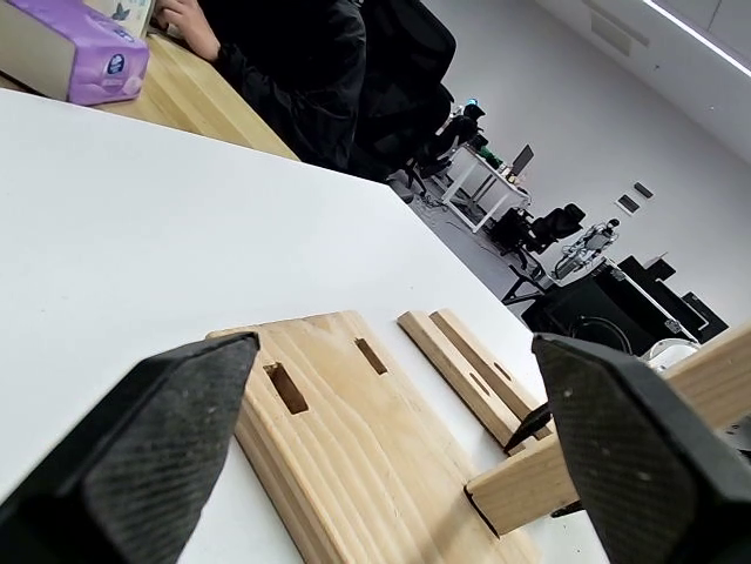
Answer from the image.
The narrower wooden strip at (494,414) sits 0.36 meters from the camera.
